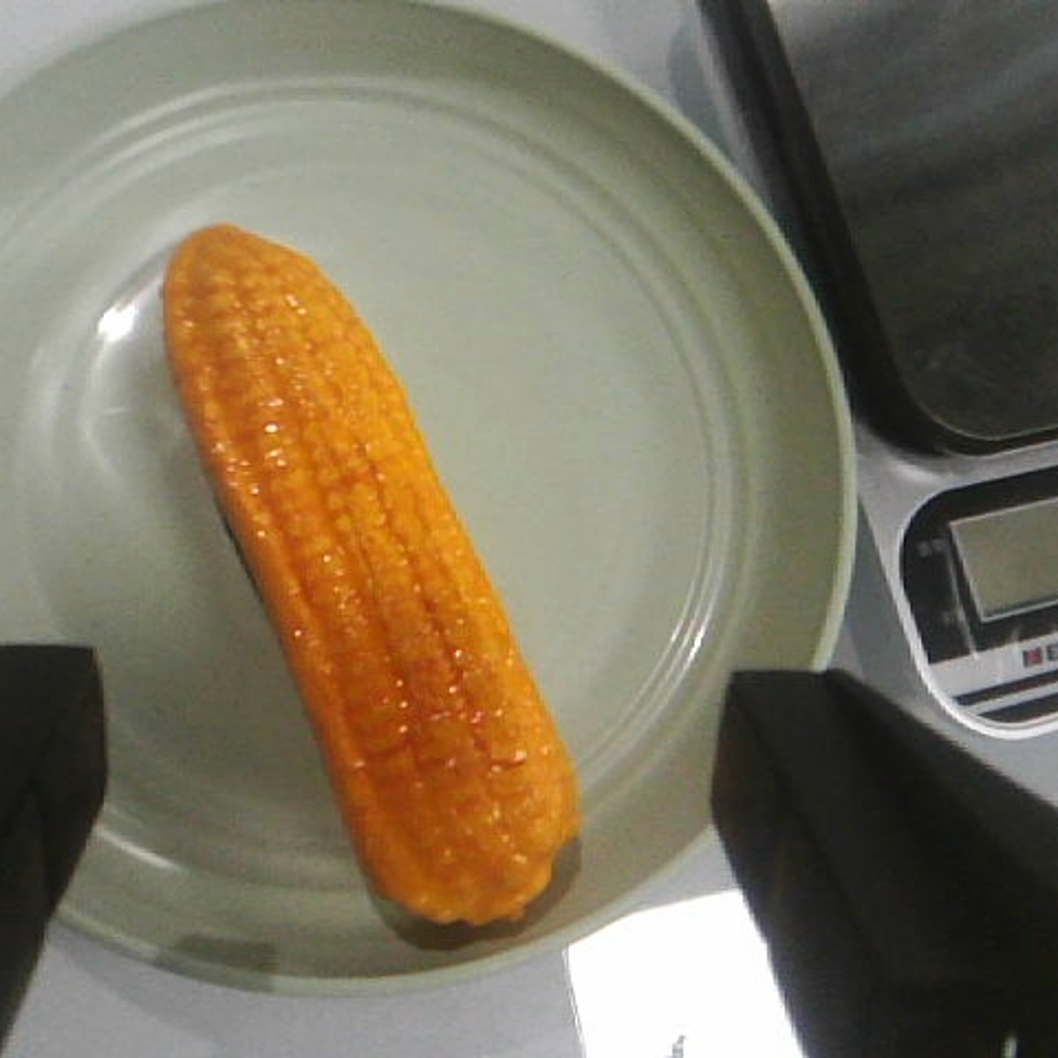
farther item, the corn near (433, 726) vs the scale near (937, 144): scale
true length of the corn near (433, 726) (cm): 13
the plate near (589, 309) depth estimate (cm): 25
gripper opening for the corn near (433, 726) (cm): 4
